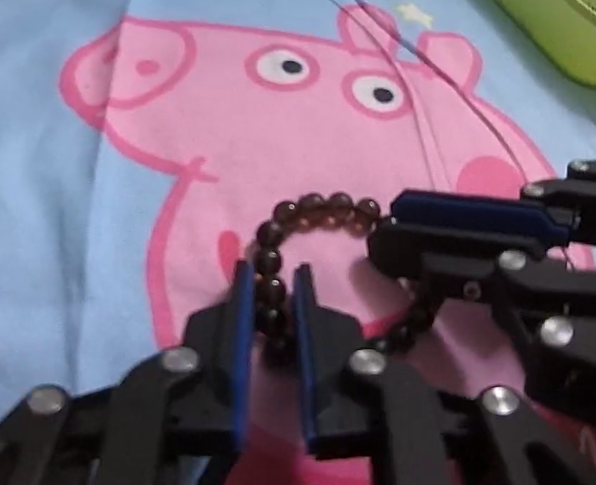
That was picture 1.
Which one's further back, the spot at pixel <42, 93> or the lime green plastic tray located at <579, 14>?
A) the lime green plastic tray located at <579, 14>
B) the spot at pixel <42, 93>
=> A
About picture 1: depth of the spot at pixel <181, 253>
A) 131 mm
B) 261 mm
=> A
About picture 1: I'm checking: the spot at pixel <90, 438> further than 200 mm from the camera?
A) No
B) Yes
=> A
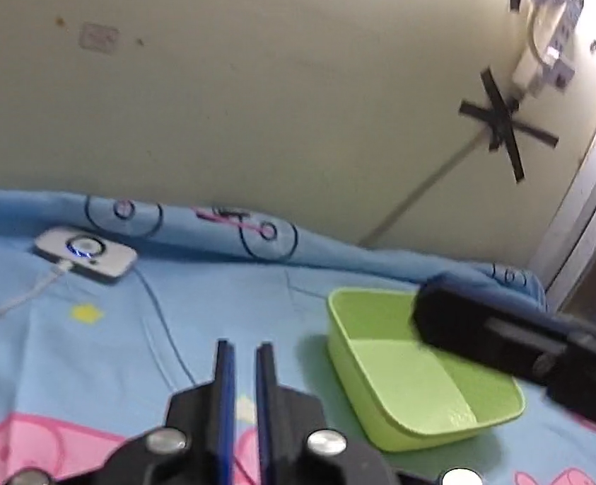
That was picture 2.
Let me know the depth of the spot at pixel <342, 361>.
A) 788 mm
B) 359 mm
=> B
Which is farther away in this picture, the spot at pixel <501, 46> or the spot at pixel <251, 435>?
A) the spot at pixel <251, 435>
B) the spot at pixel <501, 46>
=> B
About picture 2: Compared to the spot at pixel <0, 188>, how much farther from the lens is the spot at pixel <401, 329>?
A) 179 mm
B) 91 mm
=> B
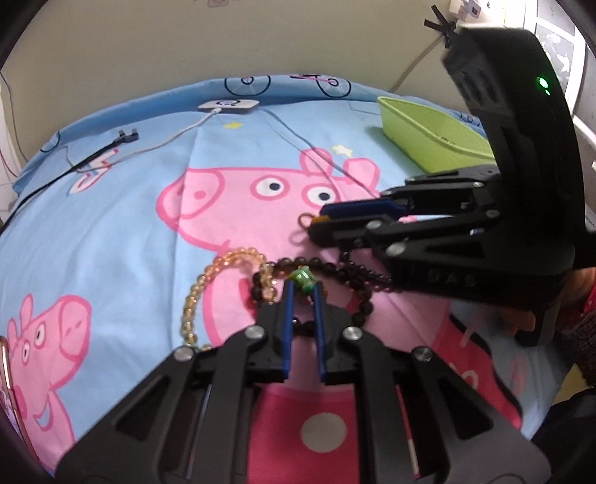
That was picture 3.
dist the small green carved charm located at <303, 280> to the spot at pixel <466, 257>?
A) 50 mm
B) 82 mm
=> B
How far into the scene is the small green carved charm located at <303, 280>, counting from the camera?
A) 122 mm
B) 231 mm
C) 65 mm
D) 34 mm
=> A
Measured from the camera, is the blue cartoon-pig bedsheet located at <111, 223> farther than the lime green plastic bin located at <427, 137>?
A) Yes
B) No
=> B
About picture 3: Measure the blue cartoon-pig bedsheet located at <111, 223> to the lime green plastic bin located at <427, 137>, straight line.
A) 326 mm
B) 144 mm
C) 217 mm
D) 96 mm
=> A
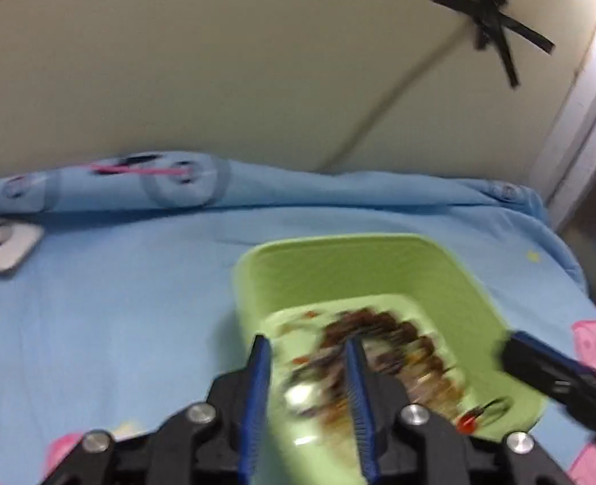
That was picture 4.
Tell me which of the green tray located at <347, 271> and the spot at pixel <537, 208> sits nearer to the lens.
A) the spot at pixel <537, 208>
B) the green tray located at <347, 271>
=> B
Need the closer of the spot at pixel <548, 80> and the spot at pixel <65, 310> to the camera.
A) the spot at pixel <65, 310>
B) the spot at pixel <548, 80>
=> A
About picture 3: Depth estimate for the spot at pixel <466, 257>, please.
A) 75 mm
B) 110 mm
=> A
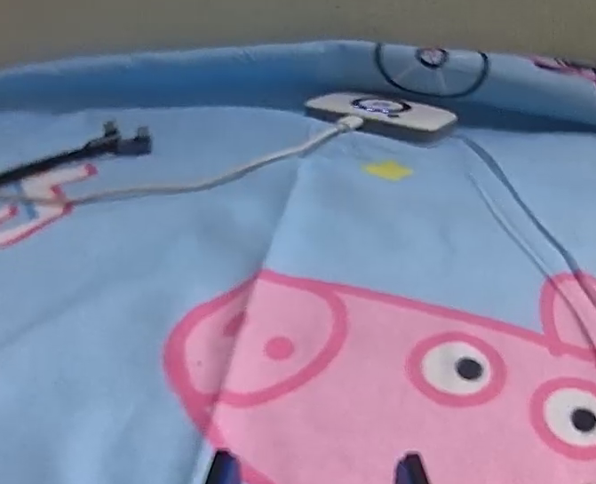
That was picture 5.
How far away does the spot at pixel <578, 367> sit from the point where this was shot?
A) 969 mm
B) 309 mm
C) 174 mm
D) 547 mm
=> C
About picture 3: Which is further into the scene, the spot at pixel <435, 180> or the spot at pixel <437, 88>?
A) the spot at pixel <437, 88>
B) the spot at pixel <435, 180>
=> A
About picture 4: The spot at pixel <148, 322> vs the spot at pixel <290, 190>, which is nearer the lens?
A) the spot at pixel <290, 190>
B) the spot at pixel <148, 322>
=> B
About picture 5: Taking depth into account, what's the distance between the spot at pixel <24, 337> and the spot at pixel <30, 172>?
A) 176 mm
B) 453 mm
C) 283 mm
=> A
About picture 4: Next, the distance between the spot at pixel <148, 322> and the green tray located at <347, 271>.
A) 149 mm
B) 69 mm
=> A
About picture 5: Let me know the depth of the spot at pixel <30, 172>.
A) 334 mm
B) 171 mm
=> A
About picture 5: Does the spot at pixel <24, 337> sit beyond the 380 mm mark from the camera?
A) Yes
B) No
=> B
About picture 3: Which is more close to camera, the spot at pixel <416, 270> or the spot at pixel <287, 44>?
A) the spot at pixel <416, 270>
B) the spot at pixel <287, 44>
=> A
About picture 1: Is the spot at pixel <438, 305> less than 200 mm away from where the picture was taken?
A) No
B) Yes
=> B
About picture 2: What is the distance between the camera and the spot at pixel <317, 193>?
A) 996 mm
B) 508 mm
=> B
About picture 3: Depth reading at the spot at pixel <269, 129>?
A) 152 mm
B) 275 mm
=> B
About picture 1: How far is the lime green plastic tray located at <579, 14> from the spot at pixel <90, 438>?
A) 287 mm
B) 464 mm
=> A
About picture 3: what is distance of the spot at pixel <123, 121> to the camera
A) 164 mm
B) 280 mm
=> B
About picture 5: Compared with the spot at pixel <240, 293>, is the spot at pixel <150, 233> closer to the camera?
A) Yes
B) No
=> B
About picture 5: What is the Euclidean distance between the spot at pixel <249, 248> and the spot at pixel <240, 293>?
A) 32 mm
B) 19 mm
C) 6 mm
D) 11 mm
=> A
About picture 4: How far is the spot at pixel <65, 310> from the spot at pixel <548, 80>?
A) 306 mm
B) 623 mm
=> B
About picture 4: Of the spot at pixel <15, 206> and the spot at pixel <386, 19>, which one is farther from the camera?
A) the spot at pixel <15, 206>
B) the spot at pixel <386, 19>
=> B
